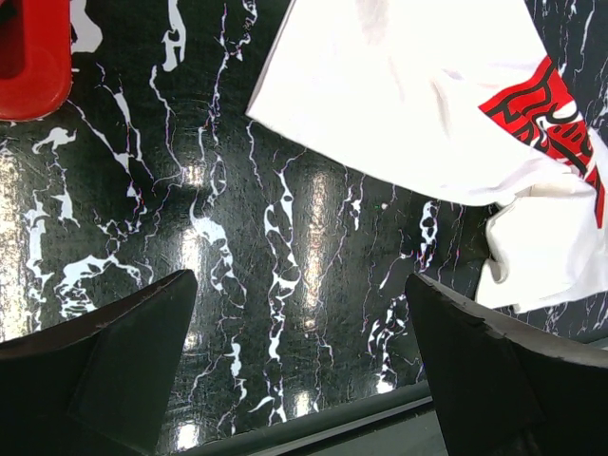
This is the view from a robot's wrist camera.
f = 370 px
What's the remaining forward stroke to the white cloth at (395, 87) (mm)?
210
How much lateral travel brings the tool tip in line with the white cloth at (395, 87) (mm)? Count left as positive.
-76
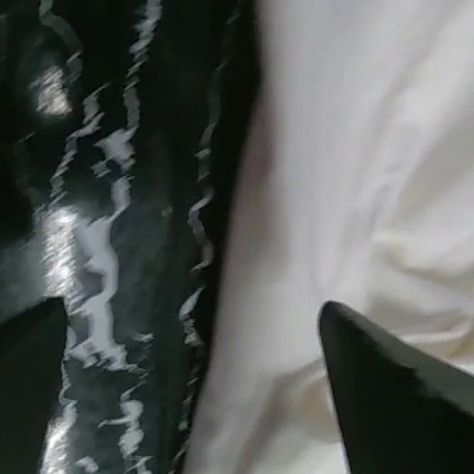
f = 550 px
What's the remaining forward stroke to the white cloth at (445, 133) (mm)?
76
How much lateral travel brings the tool tip in line with the white cloth at (445, 133) (mm)? Use signs: + is left.
-90
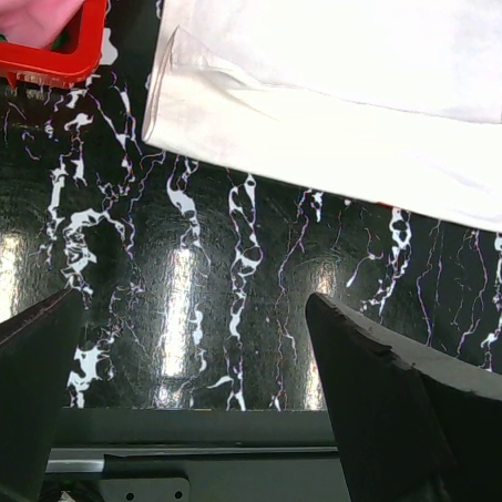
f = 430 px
What's the remaining forward stroke to the cloth at (232, 104) (mm)?
249
How much lateral travel brings the tool tip in line with the cloth at (232, 104) (mm)? Positive means left.
-28
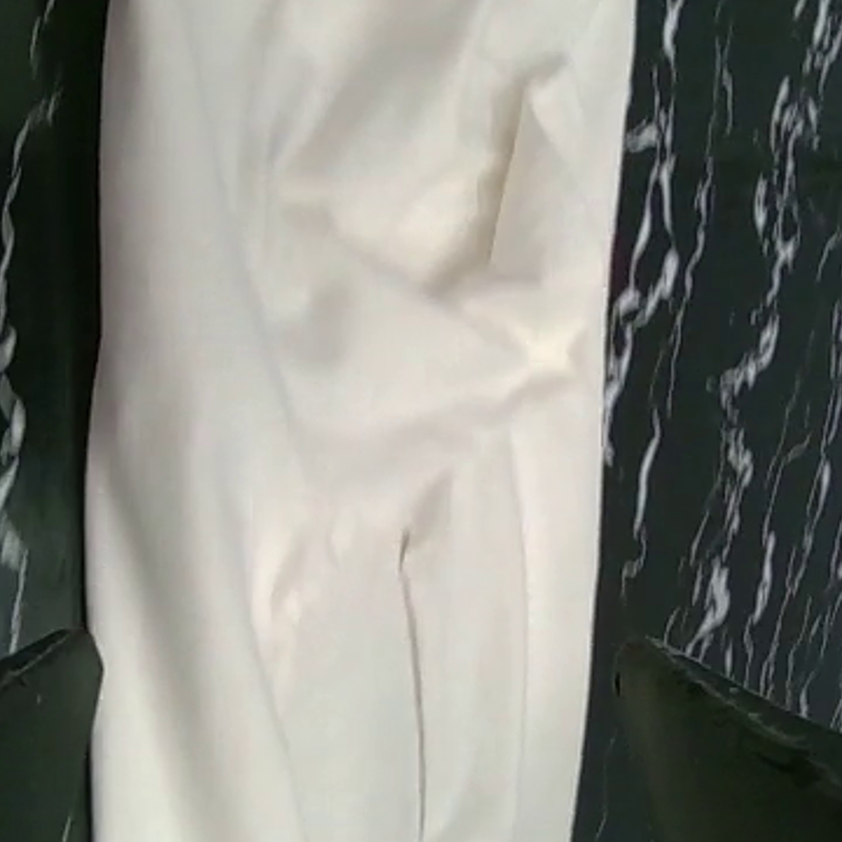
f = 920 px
What's the remaining forward stroke to the white cloth at (361, 162) (mm)?
223
